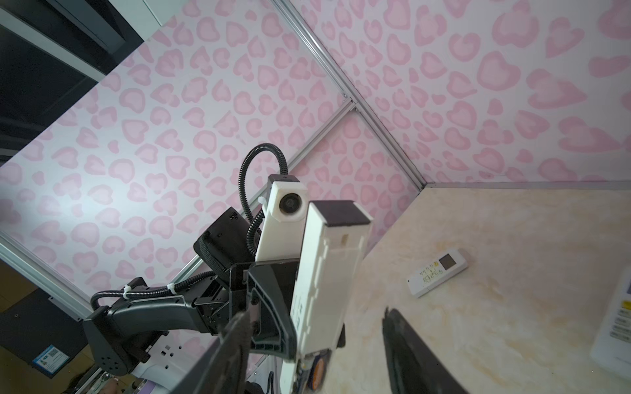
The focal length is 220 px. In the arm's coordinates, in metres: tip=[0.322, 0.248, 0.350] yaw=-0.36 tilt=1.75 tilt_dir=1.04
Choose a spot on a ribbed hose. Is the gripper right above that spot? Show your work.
Ribbed hose: at (160, 292)
Going straight down, the gripper lands: below the image
Offset right in the image ≈ -0.259 m
Offset up in the image ≈ 0.222 m
Image right, in the arm's axes = (cos(yaw), sin(yaw)) = (cos(-0.36), sin(-0.36)) = (0.936, -0.352)
Image up, in the arm's axes = (-sin(yaw), cos(yaw)) = (0.352, 0.936)
Move = offset right × image right + offset up × image up = -0.259 × (0.936, -0.352) + 0.222 × (0.352, 0.936) = (-0.164, 0.299) m
Target = tip + move = (0.322, 0.248) + (-0.164, 0.299) = (0.158, 0.547) m
Distance to move = √((-0.164)² + 0.299²) = 0.341 m
Lined up (within 0.02 m)? 0.341 ≥ 0.02, so no
